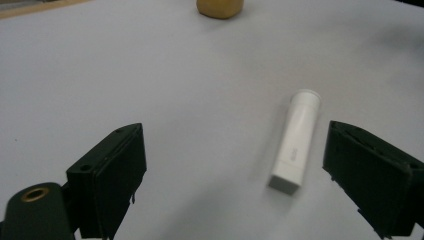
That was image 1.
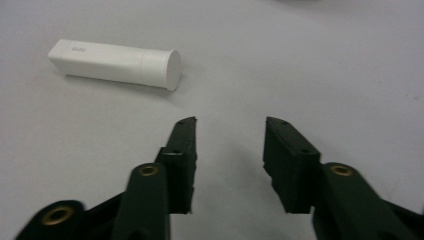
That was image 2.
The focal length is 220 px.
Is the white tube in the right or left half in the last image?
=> left
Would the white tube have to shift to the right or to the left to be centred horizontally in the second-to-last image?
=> left
